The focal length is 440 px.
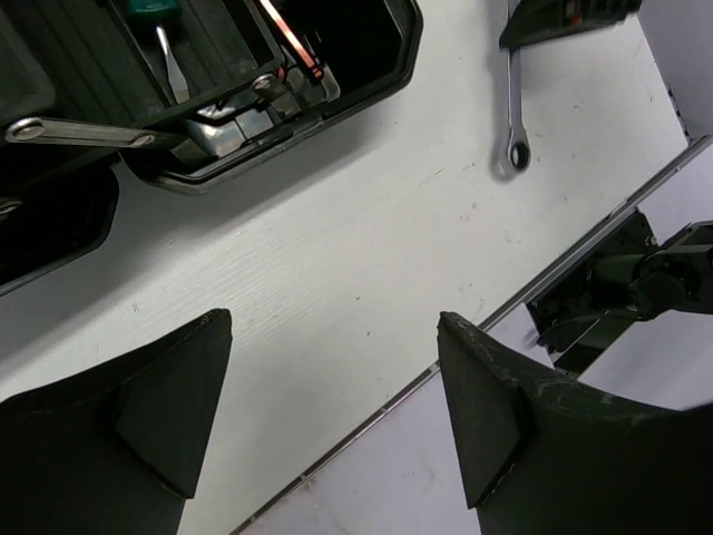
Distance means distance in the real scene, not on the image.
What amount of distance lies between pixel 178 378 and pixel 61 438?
0.138ft

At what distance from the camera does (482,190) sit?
0.45 meters

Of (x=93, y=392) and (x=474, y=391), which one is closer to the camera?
(x=93, y=392)

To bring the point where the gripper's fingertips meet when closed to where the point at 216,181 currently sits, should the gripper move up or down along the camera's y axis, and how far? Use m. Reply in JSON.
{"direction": "up", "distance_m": 0.071}

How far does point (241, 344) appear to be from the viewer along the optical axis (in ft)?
1.22

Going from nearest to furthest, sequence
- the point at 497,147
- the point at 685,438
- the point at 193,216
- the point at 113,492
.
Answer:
the point at 685,438, the point at 113,492, the point at 193,216, the point at 497,147

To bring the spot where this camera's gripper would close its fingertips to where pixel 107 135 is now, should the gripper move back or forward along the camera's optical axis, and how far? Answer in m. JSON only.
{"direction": "forward", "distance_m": 0.021}

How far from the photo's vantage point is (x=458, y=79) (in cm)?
44.0

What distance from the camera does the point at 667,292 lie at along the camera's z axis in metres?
0.39

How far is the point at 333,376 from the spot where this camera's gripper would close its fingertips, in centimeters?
26.4

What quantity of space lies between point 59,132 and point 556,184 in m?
0.48

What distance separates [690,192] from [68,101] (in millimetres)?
676

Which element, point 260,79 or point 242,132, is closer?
point 260,79

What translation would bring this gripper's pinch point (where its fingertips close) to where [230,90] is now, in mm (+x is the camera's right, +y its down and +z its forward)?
(-51, -103, 58)

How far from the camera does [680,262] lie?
14.94 inches

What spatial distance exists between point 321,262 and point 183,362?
288 millimetres

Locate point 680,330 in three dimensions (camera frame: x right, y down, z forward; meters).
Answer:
(0.431, 0.076, 0.561)

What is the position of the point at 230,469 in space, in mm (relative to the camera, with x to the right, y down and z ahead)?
(-101, 169, 371)

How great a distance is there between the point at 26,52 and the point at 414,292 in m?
0.35

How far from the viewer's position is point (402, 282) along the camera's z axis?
1.390ft

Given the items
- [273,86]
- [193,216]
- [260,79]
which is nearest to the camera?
[260,79]

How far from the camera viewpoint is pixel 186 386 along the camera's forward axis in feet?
0.36

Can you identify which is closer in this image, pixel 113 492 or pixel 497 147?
pixel 113 492

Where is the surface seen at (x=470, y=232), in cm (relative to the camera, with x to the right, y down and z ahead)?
(12.6, -4.0, 44.9)

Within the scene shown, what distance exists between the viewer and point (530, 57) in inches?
18.50

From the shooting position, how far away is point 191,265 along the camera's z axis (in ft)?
1.17
